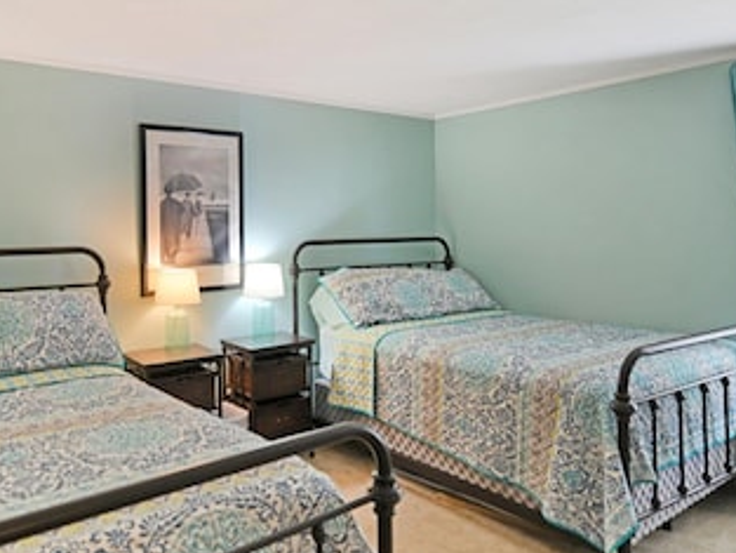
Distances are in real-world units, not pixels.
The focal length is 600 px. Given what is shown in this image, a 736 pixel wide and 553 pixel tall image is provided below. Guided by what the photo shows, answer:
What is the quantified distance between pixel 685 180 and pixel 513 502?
2121 millimetres

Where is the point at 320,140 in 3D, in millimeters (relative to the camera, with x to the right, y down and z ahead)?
(-368, -992, 4235)

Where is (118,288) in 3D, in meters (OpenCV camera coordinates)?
(-1.43, 0.06, 3.26)

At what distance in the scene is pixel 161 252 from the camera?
11.1ft

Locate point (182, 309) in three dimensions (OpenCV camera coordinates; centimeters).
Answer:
(-112, 19, 346)

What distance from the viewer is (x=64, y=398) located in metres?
2.17

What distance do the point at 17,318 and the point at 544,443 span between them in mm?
2324

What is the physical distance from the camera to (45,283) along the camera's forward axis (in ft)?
9.81

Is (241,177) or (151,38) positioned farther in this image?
(241,177)

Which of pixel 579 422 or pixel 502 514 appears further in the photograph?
pixel 502 514

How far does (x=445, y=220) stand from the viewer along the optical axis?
506 cm

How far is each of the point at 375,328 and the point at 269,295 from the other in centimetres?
68

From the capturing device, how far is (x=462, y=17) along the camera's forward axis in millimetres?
2648

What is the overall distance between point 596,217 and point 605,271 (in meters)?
0.35

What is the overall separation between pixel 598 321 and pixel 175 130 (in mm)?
2949

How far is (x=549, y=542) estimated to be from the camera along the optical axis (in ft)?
9.63

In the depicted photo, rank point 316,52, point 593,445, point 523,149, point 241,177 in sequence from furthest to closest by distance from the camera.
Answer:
point 523,149
point 241,177
point 316,52
point 593,445

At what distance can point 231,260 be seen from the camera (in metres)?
3.72

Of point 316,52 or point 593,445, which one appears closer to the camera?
point 593,445

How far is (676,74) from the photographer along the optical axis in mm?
3715

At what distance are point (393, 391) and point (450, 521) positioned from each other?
26.8 inches

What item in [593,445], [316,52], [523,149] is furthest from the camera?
[523,149]

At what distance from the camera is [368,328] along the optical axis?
374cm
